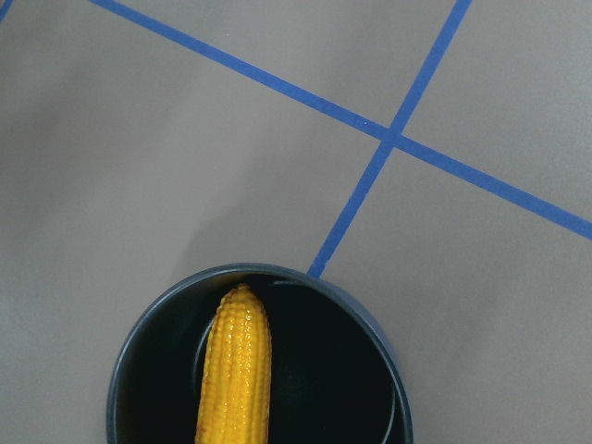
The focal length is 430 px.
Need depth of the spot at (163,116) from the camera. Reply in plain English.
Close to 0.37 metres.
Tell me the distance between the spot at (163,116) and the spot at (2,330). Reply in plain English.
I get 0.24 metres.
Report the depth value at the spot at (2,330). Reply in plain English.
About 0.38 metres.
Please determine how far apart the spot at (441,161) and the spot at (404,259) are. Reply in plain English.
Best guess: 0.08 metres.
